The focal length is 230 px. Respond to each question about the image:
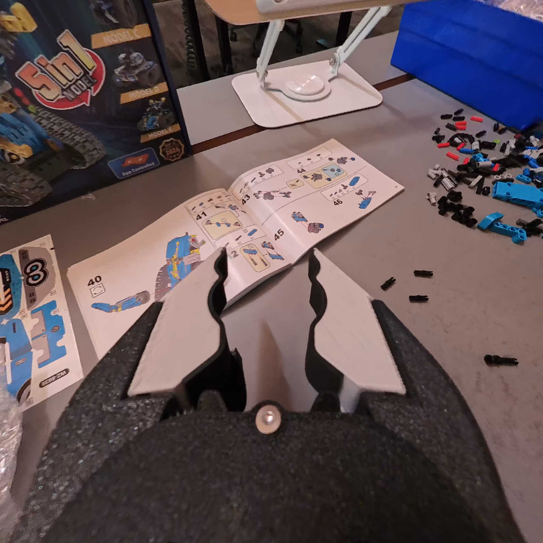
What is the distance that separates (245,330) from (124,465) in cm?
15.9

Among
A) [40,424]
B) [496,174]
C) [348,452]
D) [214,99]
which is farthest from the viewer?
[214,99]

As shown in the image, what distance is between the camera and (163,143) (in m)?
0.276

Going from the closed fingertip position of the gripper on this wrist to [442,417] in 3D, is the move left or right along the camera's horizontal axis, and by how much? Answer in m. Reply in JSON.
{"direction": "right", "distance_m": 0.042}

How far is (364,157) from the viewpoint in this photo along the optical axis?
31.3 centimetres

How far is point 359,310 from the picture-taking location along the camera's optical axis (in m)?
0.087

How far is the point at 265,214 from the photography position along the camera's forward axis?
25.0cm

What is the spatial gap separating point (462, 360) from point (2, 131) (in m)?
0.436

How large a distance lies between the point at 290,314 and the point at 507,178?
33.4cm

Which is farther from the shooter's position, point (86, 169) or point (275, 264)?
point (86, 169)

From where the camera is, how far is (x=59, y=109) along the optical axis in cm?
20.2

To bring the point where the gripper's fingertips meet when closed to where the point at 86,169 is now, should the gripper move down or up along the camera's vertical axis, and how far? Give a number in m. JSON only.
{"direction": "up", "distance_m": 0.099}

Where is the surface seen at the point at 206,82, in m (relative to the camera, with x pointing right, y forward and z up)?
(-0.115, 0.402, 0.333)

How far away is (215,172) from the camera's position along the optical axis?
0.976 ft

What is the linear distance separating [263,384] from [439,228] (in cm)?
25.2

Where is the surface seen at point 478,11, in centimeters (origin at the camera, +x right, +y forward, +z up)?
(28.2, 31.0, 35.4)

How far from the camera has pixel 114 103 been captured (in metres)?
0.220

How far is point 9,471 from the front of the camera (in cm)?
13.6

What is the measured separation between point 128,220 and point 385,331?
0.281 metres

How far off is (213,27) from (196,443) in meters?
3.155

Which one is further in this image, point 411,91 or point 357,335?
point 411,91

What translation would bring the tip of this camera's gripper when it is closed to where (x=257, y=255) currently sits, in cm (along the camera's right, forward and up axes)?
(-1.3, 6.9, 0.1)

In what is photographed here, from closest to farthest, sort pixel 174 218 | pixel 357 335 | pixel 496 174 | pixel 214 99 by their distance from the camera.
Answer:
pixel 357 335
pixel 174 218
pixel 496 174
pixel 214 99

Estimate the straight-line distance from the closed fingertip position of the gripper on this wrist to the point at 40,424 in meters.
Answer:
0.214

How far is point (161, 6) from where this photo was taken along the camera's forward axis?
7.915 feet

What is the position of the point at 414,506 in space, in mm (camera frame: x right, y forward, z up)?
(25, 40, -41)

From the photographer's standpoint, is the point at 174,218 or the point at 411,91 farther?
the point at 411,91
